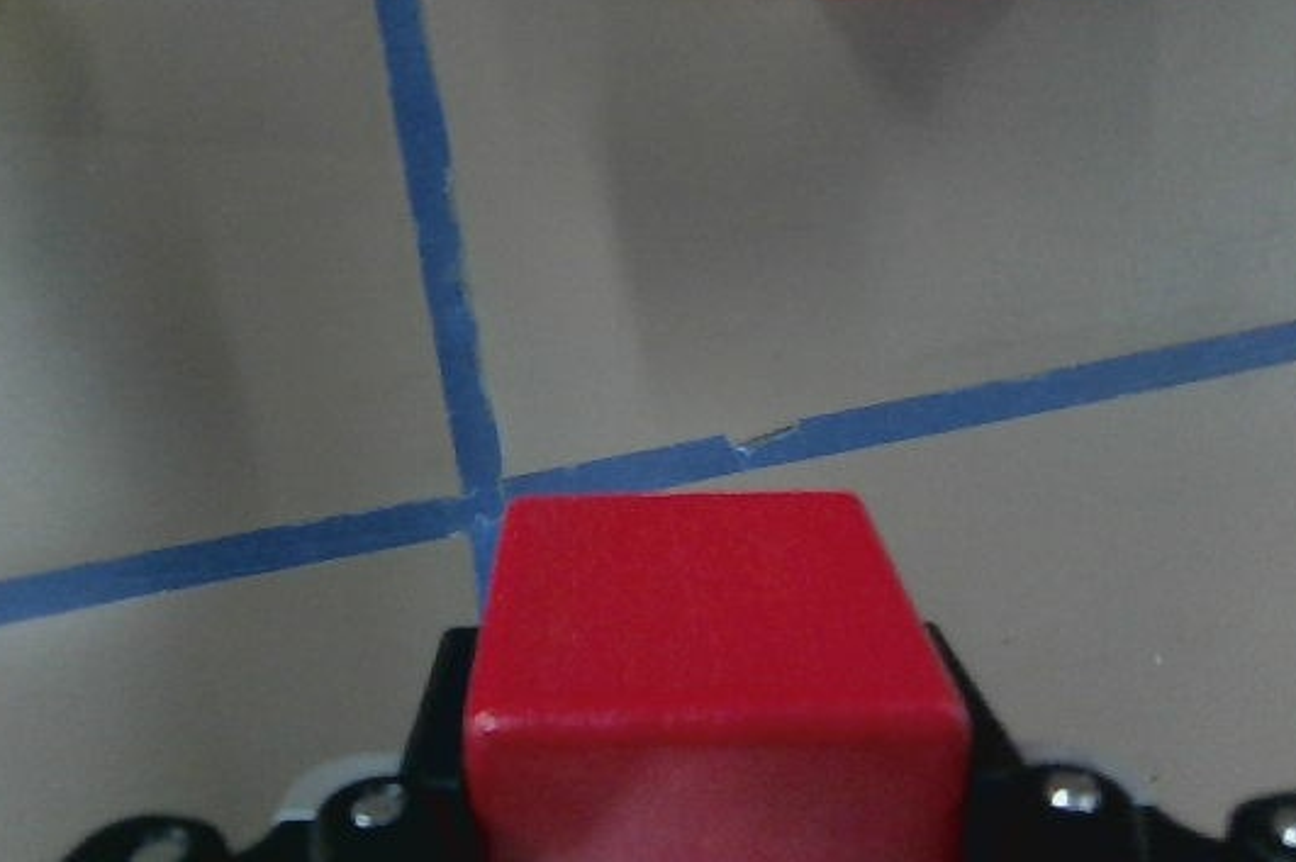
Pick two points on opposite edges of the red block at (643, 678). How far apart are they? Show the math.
True size: about 4.8 cm
Endpoints: (473, 678), (948, 678)
Apparent size = 948 - 473 = 475 px
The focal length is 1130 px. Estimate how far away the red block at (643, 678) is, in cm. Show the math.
Depth = focal length * true size / apparent size = 1130 * 4.8 / 475 = 11.4 cm
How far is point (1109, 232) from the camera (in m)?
0.253
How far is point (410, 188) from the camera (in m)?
0.232
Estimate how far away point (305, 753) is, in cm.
25.6
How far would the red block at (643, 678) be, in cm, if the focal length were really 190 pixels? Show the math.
Depth = focal length * true size / apparent size = 190 * 4.8 / 475 = 1.9 cm
